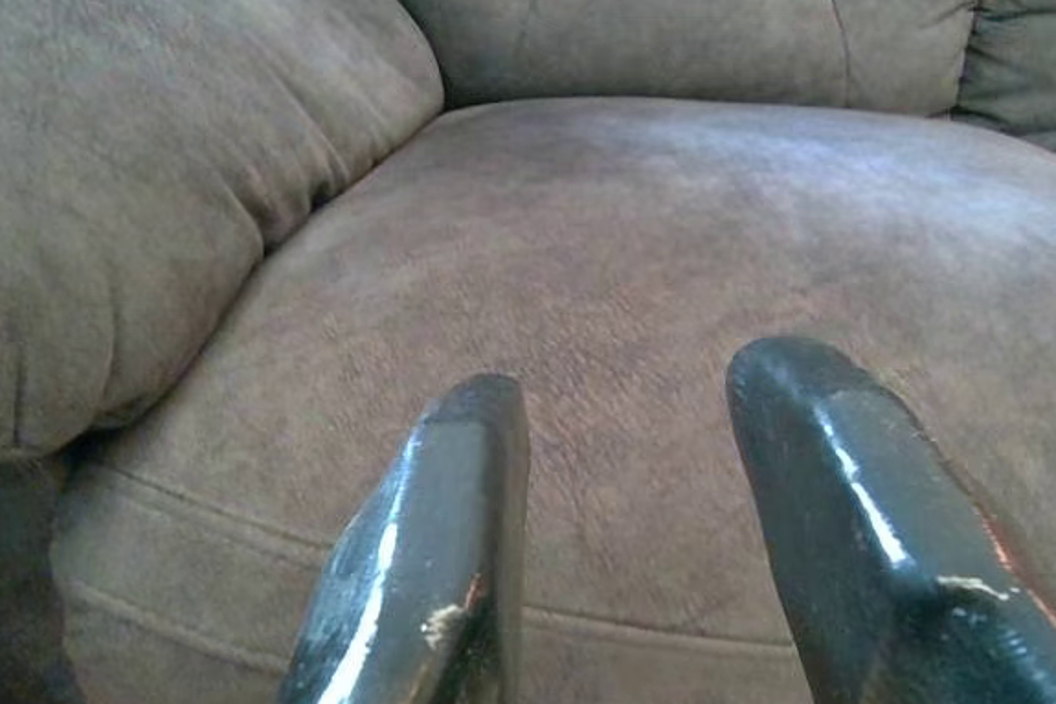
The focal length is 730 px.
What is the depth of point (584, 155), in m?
0.388
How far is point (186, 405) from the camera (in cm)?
24.5
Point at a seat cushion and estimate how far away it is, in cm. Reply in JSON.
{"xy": [590, 250], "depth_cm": 29.9}
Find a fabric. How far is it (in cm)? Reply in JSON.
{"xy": [880, 48], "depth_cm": 59.9}
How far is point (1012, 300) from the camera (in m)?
0.282
